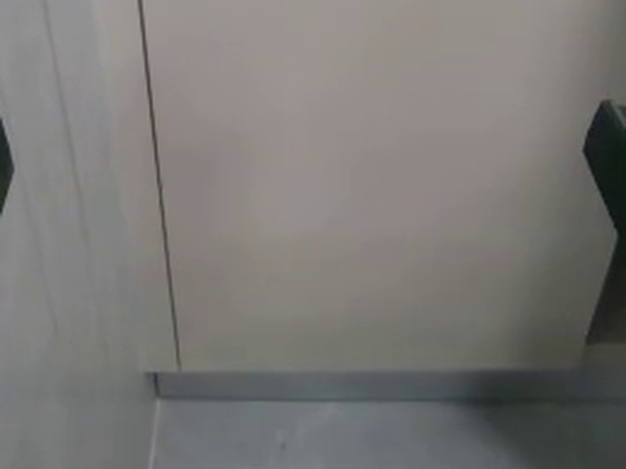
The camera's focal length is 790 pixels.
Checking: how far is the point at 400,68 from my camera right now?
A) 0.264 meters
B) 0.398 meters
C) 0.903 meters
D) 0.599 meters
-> D) 0.599 meters
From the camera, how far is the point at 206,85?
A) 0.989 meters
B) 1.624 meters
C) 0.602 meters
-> C) 0.602 meters
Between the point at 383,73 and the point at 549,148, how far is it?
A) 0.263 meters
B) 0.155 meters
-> B) 0.155 meters
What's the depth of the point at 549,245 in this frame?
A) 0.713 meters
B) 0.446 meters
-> A) 0.713 meters
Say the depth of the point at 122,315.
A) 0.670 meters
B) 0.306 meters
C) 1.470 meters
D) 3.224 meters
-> A) 0.670 meters
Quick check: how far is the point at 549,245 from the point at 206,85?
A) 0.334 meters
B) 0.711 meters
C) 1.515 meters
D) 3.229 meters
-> A) 0.334 meters
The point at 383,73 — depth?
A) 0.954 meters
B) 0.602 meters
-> B) 0.602 meters
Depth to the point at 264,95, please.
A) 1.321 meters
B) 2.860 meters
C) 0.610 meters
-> C) 0.610 meters
